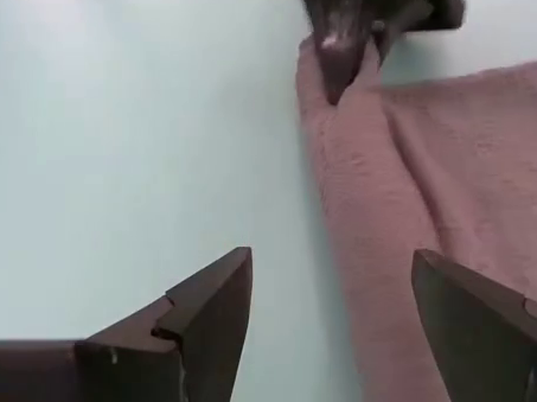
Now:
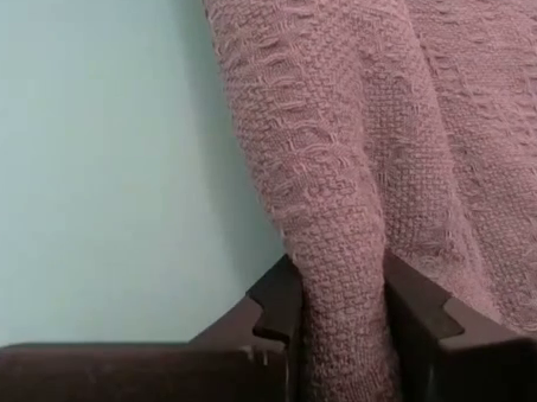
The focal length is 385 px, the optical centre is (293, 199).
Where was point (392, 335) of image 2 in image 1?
on the gripper
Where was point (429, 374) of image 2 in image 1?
on the gripper
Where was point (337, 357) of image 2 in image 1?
out of view
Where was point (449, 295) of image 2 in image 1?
on the gripper
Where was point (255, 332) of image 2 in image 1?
on the gripper
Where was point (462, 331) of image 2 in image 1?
on the gripper
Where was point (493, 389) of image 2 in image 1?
on the gripper
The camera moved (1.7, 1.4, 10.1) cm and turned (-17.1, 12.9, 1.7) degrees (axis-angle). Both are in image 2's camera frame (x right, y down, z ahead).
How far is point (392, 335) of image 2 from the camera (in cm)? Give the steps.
Match in image 1: it moves with the camera, so can't triangulate
Depth ~ 8.1 cm
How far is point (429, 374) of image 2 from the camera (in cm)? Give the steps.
Match in image 1: it moves with the camera, so can't triangulate
Depth ~ 6.5 cm
